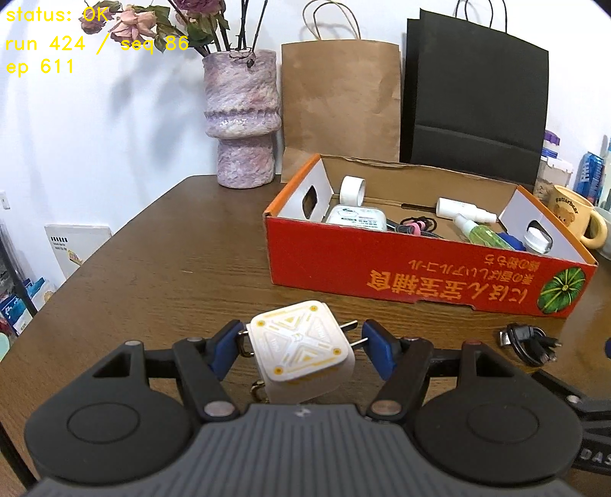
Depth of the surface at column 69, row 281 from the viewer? 10.3 inches.
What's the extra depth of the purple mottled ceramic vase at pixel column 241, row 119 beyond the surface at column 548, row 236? 5.8 inches.
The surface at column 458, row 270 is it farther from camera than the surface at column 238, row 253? No.
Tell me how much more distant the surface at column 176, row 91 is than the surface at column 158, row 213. 3.5 inches.
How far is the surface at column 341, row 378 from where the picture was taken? 4.6 inches.
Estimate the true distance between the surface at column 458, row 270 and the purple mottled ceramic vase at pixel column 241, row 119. 14.7 inches.
